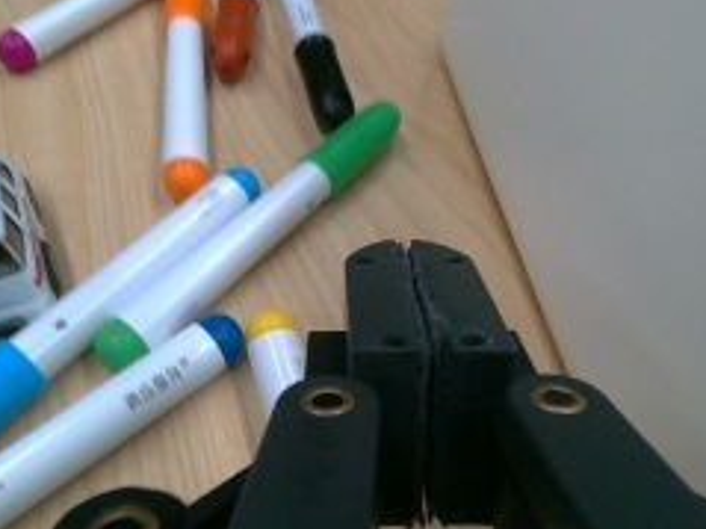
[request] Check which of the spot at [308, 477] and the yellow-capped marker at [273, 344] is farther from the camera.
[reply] the yellow-capped marker at [273, 344]
